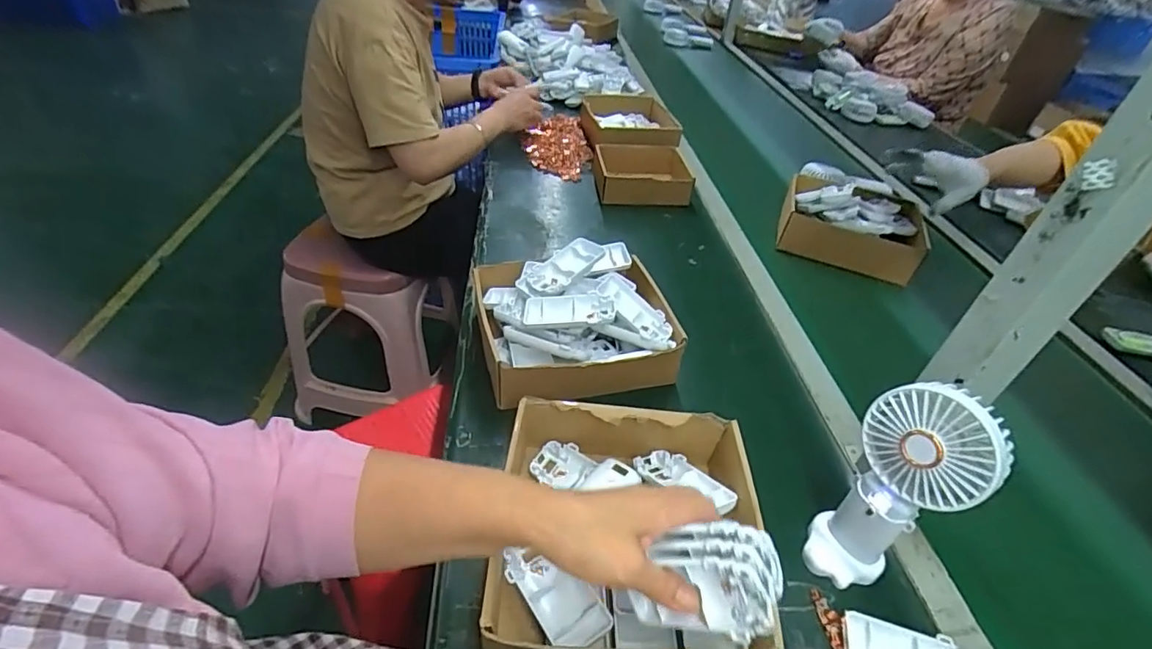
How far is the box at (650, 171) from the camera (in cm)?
97.3
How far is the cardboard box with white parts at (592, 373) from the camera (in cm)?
61.2
